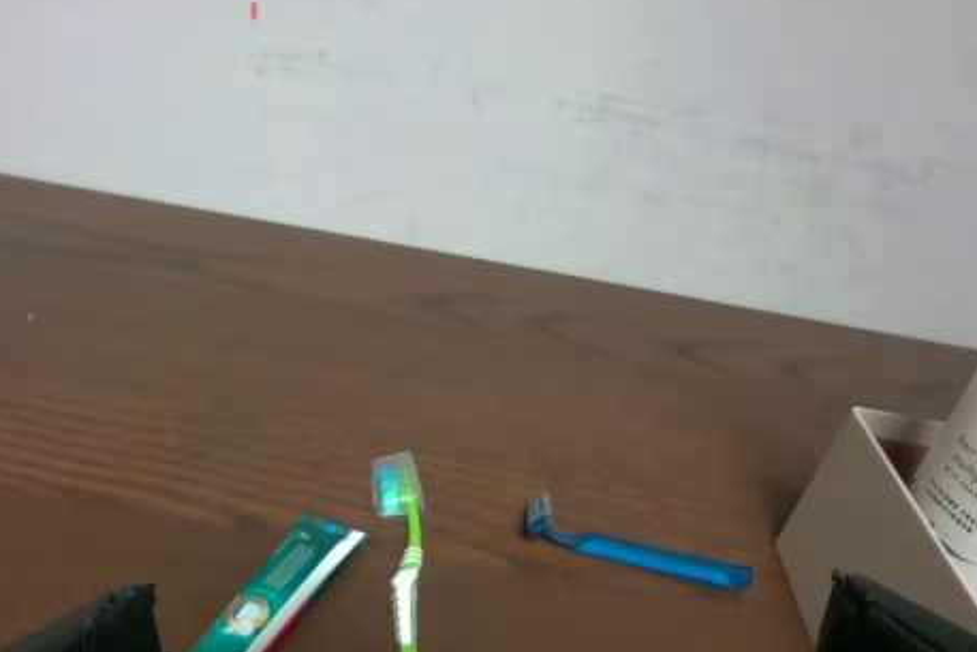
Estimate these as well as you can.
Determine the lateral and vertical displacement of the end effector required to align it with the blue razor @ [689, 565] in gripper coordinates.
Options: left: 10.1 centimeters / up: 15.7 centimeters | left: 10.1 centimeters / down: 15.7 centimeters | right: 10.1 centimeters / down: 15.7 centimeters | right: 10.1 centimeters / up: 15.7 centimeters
right: 10.1 centimeters / down: 15.7 centimeters
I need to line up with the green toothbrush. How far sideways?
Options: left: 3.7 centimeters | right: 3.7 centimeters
left: 3.7 centimeters
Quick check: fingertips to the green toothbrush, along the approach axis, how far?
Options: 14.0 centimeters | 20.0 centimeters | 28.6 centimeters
20.0 centimeters
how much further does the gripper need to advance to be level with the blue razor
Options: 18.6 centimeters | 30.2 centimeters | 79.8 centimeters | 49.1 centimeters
18.6 centimeters
